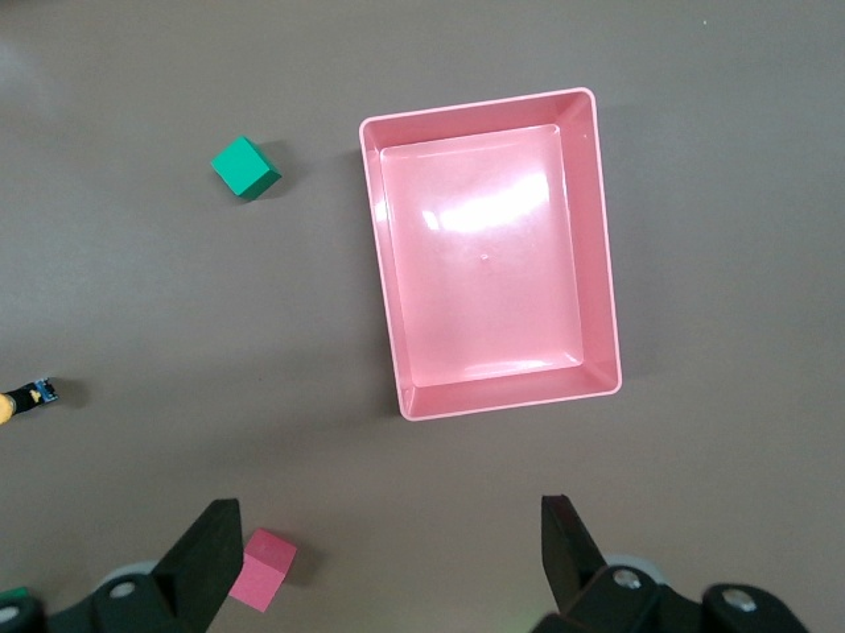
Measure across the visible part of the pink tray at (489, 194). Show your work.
Real size ≈ 32.7 cm
Opposite edges: (475, 104), (517, 404)
Apparent size = √((517 - 475)² + (404 - 104)²) = 303 px
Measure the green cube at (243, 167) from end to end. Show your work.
Real size ≈ 6.0 cm
Opposite edges: (226, 148), (263, 190)
Apparent size = √((263 - 226)² + (190 - 148)²) = 56 px
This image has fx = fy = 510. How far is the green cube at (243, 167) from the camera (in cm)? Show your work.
Depth = focal length · real size / apparent size = 510 · 6.0 / 56 = 54.6 cm
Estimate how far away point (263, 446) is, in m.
0.665
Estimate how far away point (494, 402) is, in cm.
57.6
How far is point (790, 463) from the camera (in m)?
0.661
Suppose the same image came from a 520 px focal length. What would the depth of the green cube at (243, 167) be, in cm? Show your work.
Depth = focal length · real size / apparent size = 520 · 6.0 / 56 = 55.7 cm
